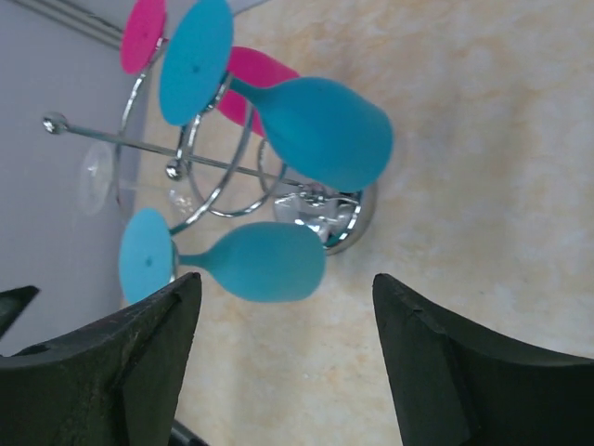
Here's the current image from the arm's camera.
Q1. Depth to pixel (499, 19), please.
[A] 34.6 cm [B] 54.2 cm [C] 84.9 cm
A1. A

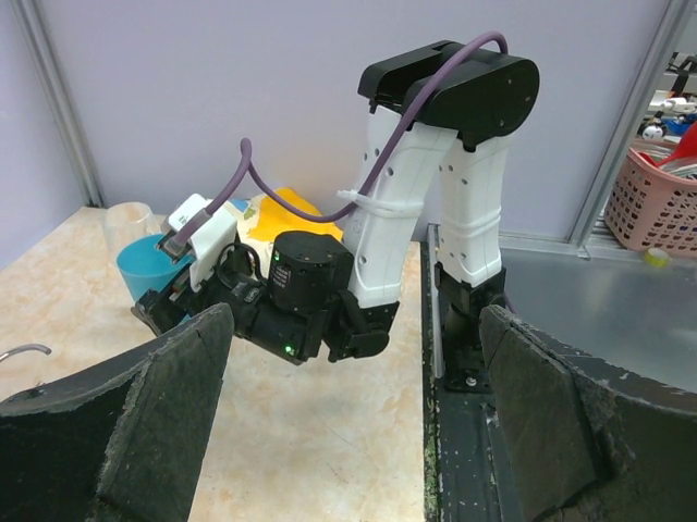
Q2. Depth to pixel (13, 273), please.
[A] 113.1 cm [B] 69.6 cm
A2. B

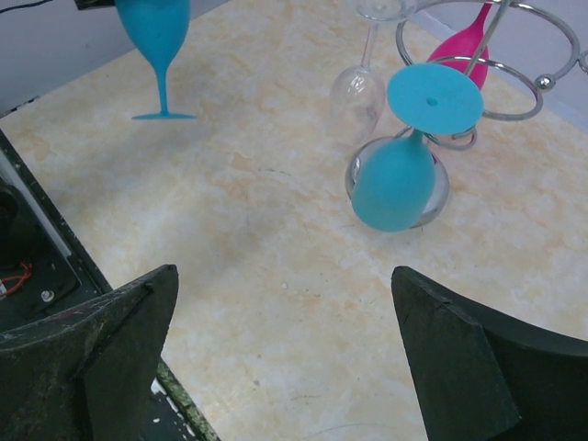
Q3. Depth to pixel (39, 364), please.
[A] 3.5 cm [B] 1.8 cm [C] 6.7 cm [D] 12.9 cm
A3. C

